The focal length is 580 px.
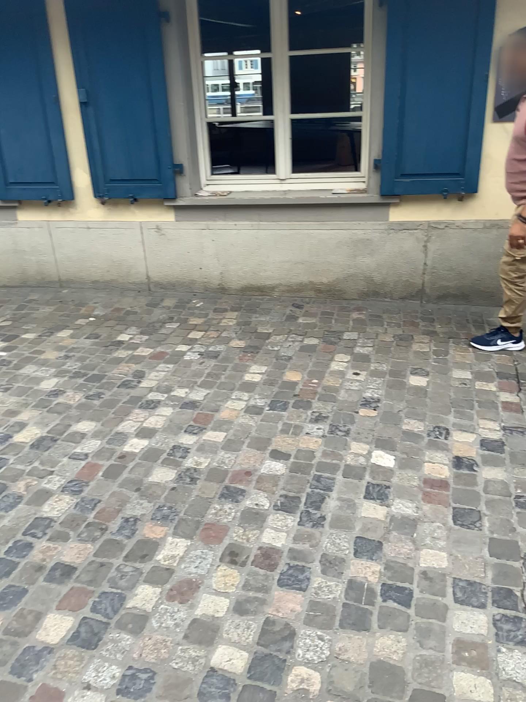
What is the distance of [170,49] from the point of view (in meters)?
3.65

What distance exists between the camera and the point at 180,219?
395cm

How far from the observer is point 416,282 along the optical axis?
3.82 metres

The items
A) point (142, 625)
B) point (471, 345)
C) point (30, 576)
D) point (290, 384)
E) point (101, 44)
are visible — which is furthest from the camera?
point (101, 44)

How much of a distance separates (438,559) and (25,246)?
368 cm

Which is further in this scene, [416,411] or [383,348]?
[383,348]

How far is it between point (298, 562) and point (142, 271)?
9.12 feet

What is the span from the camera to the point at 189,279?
4160 mm

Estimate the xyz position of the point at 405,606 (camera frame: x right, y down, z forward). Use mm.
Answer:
(414, 756, 1680)

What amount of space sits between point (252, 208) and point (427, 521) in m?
2.49

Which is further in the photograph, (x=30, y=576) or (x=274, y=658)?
(x=30, y=576)

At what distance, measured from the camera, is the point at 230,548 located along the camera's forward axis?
6.28ft

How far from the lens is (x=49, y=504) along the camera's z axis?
2.14 metres

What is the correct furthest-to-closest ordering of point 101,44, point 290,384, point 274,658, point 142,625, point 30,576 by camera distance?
point 101,44 > point 290,384 > point 30,576 > point 142,625 > point 274,658

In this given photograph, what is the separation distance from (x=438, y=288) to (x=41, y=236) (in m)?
2.82

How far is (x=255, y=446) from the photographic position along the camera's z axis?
8.00 ft

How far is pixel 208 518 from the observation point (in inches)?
80.7

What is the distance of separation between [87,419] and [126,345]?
802 mm

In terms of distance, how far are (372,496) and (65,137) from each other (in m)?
3.04

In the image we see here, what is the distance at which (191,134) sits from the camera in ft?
12.5

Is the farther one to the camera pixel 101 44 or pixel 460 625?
pixel 101 44

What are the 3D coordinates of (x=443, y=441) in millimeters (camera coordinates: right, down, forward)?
(754, 406, 2416)

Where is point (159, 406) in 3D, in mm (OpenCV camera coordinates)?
(-486, 295, 2758)
